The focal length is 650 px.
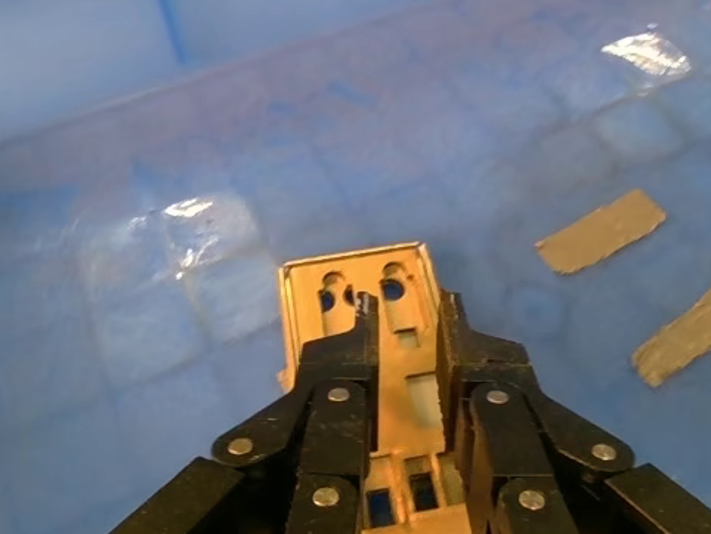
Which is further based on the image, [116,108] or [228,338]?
[116,108]

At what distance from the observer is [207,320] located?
8.45 inches

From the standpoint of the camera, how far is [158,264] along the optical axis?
0.758ft

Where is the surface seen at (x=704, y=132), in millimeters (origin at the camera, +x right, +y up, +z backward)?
(140, 54, -256)

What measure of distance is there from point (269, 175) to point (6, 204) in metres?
0.102

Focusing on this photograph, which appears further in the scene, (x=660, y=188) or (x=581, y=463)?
(x=660, y=188)

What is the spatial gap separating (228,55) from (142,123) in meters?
0.053

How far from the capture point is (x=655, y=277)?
0.700 ft

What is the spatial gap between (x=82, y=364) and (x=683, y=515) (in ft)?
0.591

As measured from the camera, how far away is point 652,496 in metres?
0.093

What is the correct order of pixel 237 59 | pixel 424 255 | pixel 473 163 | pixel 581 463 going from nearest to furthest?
pixel 581 463 < pixel 424 255 < pixel 473 163 < pixel 237 59

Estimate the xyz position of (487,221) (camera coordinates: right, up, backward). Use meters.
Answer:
(0.048, 0.016, -0.234)

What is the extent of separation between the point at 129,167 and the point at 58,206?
31 mm

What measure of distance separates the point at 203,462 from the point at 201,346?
0.359ft

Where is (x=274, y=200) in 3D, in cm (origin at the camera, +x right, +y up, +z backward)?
(-3.0, 2.5, -24.6)

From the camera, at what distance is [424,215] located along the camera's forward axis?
0.237 meters

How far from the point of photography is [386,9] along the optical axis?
0.319 metres

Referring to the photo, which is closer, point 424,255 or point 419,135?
point 424,255

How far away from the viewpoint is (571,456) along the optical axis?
10.4 centimetres

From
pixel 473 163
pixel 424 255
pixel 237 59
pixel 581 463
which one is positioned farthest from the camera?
pixel 237 59

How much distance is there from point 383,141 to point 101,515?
6.64 inches

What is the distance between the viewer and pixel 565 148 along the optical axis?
254 millimetres

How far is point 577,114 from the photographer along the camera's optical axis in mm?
266
